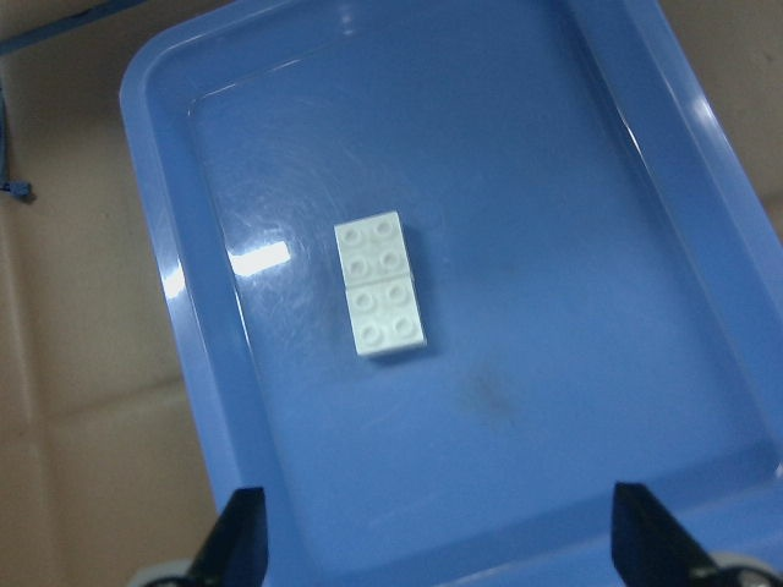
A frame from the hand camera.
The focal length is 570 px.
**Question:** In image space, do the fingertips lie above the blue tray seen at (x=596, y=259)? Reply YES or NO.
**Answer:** NO.

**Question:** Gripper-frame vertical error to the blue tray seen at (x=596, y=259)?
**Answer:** 2.5 inches up.

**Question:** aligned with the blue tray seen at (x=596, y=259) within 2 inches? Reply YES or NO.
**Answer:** NO.

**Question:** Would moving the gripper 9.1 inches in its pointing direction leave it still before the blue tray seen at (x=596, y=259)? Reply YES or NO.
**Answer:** NO.

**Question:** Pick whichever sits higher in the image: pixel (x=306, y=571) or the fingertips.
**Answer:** The fingertips.

